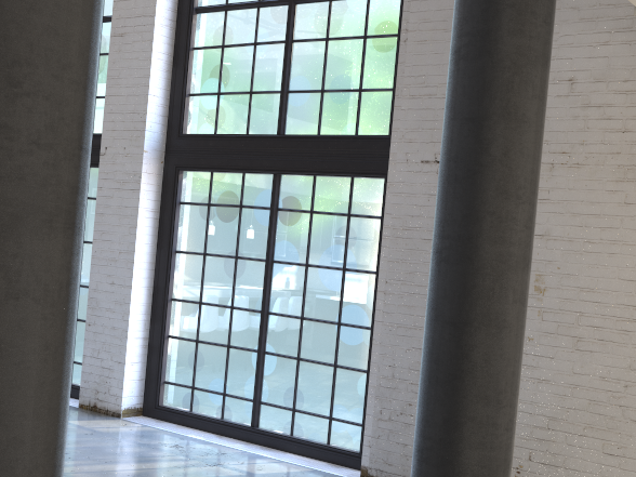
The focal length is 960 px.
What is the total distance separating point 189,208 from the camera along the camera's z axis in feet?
27.4

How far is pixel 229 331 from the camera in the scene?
316 inches

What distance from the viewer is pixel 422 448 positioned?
16.4 feet

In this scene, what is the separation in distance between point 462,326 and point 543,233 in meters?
1.54

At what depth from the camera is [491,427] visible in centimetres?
487

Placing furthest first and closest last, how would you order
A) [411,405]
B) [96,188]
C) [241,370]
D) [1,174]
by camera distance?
[96,188], [241,370], [411,405], [1,174]

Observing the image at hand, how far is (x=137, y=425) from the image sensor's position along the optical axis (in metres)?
8.01

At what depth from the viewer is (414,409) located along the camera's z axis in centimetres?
662

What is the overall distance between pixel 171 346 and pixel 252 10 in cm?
298

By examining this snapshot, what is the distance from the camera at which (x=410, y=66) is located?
6.80 metres

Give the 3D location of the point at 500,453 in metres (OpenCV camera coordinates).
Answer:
(0.93, 1.10, 4.91)

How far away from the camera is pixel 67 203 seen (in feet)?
8.23

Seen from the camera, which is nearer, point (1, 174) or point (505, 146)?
point (1, 174)

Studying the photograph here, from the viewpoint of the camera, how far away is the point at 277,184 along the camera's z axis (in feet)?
25.6

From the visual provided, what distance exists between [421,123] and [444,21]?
2.35ft

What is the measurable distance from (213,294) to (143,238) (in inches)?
32.2

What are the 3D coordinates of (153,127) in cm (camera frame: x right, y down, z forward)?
(-144, -97, 835)

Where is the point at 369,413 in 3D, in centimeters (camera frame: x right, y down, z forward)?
(37, 125, 682)

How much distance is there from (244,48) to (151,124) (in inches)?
41.7

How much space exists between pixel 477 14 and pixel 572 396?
98.2 inches

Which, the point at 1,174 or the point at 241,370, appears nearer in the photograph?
the point at 1,174

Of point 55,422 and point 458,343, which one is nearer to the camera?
point 55,422

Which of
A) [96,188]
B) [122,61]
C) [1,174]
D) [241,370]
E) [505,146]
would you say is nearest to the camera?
[1,174]
